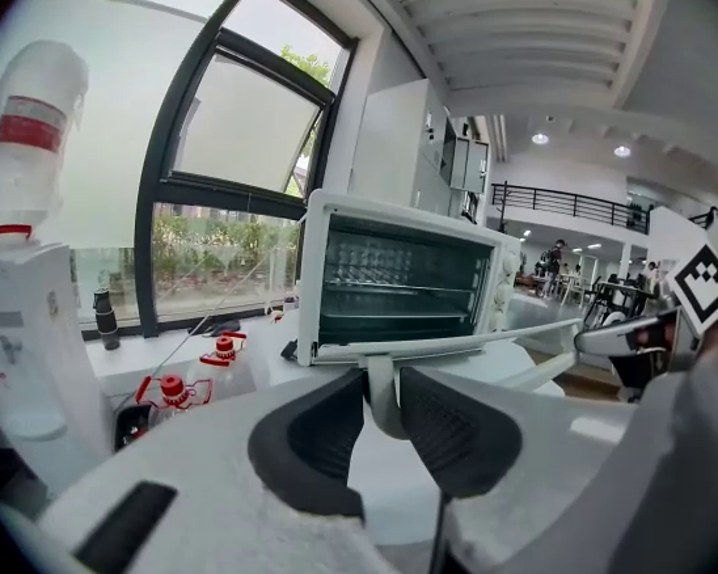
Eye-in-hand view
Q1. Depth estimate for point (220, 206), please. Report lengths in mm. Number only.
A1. 835

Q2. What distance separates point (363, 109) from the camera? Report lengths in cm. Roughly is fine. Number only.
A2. 93

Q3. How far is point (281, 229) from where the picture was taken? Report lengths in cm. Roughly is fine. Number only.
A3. 122

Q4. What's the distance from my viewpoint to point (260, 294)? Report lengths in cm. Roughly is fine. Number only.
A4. 135

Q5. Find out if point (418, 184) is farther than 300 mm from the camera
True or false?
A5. True

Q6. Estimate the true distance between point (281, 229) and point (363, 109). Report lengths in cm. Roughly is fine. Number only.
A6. 92

